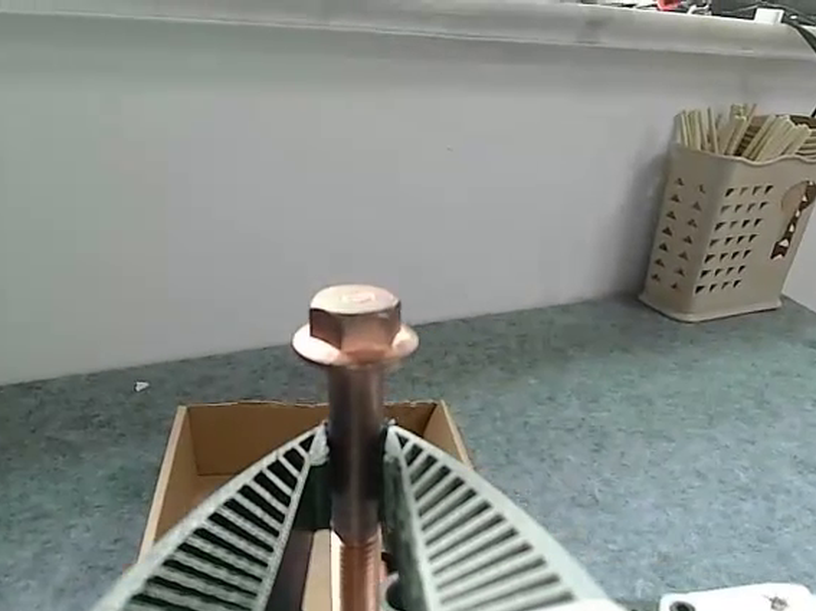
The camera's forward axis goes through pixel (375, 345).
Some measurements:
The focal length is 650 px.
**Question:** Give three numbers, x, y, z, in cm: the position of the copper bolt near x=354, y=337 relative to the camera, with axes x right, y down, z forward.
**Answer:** (-0.4, -0.1, 11.0)

